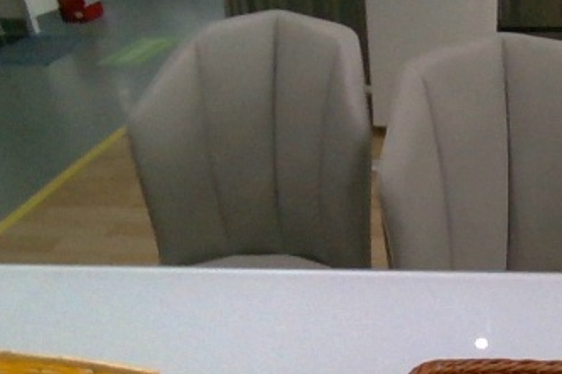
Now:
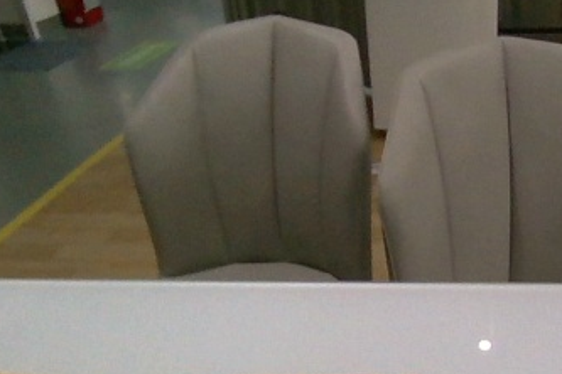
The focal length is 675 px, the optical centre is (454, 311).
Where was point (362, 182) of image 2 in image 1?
[362, 177]
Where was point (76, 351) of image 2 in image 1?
[82, 334]
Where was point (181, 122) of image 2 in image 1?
[184, 114]
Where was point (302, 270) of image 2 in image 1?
[302, 262]
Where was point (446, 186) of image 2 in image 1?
[445, 179]
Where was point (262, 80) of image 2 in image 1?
[264, 73]
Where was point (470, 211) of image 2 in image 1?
[468, 204]
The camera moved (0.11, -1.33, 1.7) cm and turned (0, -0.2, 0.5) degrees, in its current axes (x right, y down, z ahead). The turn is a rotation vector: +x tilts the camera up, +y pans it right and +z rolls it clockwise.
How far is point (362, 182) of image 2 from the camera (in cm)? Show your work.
Match in image 1: (362, 177)
Lens distortion: small
Corrected for the turn = (362, 177) rotated by (0, 0.2, -0.5) degrees = (363, 178)
Shift in y = 178 - 182 = -4 px, too small to triangulate
Estimated depth ~ 117.0 cm
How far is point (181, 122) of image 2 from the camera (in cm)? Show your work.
Match in image 1: (184, 114)
Lens distortion: small
Corrected for the turn = (184, 114) rotated by (0, 0.2, -0.5) degrees = (185, 117)
Shift in y = 117 - 122 = -5 px, too small to triangulate
Estimated depth ~ 119.6 cm
